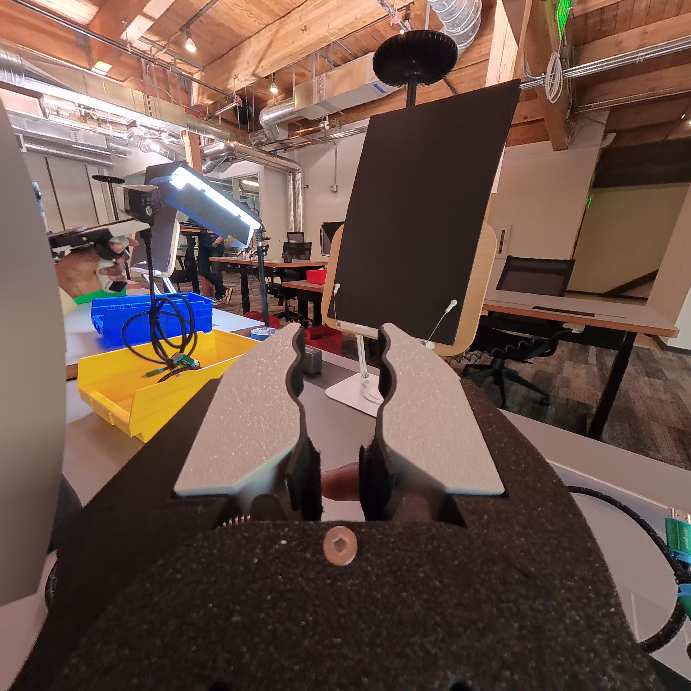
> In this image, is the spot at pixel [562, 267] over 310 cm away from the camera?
no
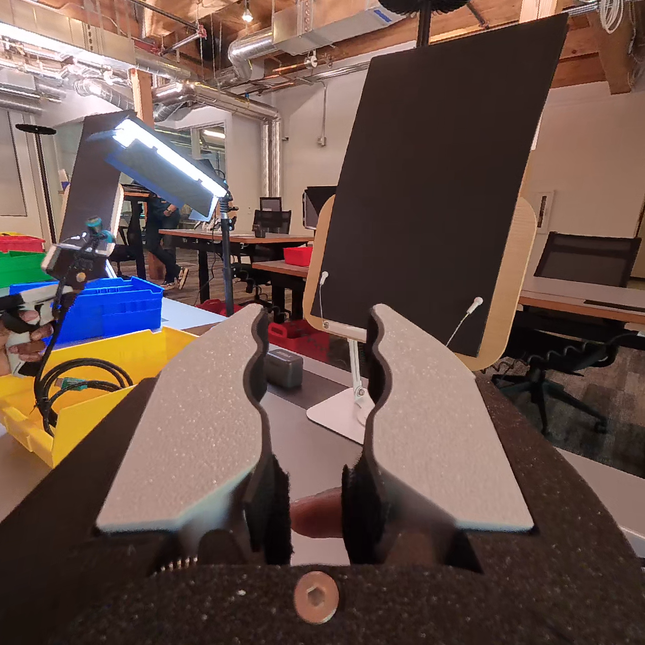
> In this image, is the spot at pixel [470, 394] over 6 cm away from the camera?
yes
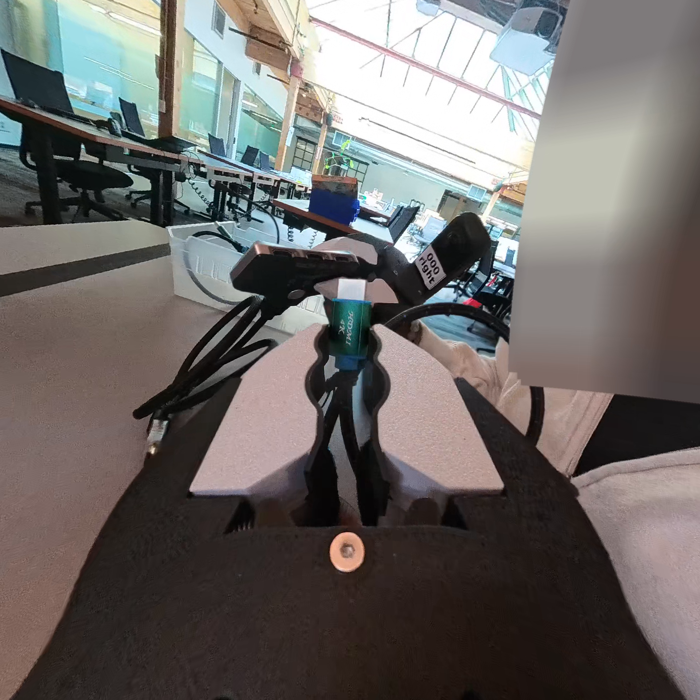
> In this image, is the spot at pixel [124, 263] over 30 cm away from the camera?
yes
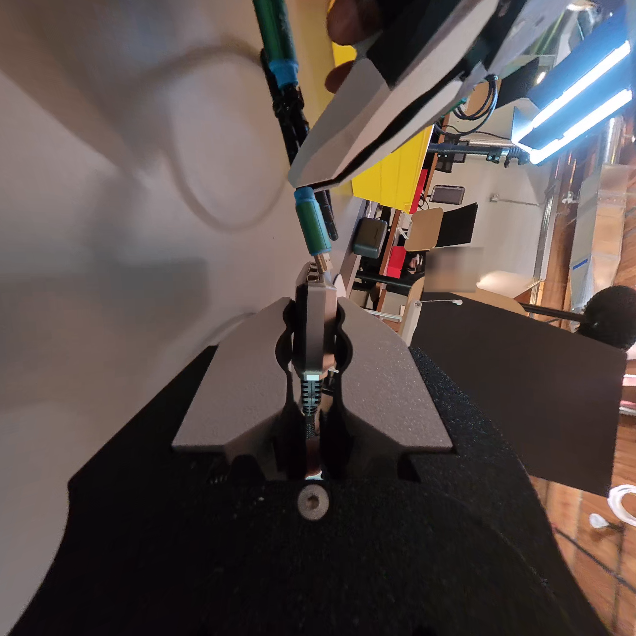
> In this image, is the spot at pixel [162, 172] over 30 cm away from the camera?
no
